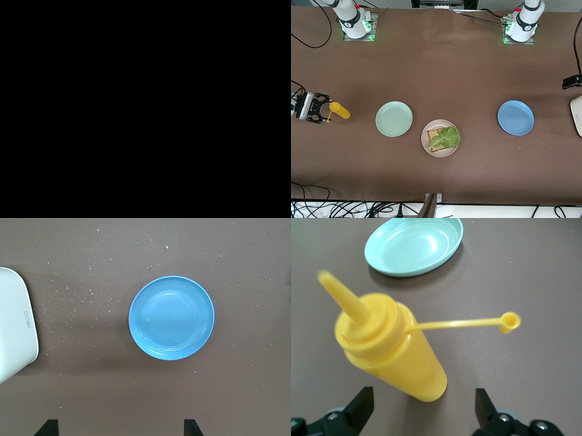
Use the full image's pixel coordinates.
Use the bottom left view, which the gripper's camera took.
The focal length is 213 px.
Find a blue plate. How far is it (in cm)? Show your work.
Position in the image: (171, 318)
Opposite edges: (128, 318), (214, 318)
Span in pixels = 214 - 128 = 86 px
Actual span ≈ 19.9 cm
Distance = focal length × actual span / span in pixels = 213 × 19.9 / 86 = 49.3 cm
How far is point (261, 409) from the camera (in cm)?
58.7
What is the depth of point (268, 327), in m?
0.52
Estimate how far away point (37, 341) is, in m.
0.51
